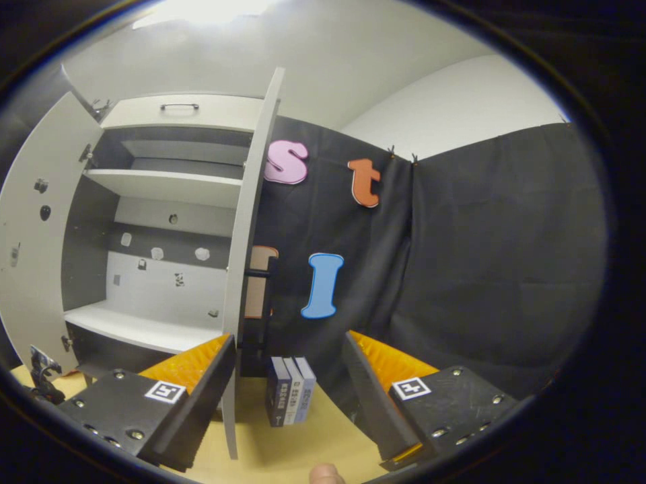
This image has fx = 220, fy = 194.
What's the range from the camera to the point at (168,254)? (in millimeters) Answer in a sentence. The depth of the point at (168,254) is 597 mm.
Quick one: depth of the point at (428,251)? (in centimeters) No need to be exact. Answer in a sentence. The distance from the camera to the point at (428,251) is 81 cm.
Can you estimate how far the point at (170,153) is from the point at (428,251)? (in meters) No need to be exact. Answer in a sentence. The segment joining the point at (428,251) and the point at (170,153) has a length of 1.05 m.
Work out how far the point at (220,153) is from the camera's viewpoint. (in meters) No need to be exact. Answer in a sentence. From where the picture was taken, the point at (220,153) is about 0.56 m away.
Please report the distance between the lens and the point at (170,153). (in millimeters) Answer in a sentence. The camera sees the point at (170,153) at a depth of 528 mm.
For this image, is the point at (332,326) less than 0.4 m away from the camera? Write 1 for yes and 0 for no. 0
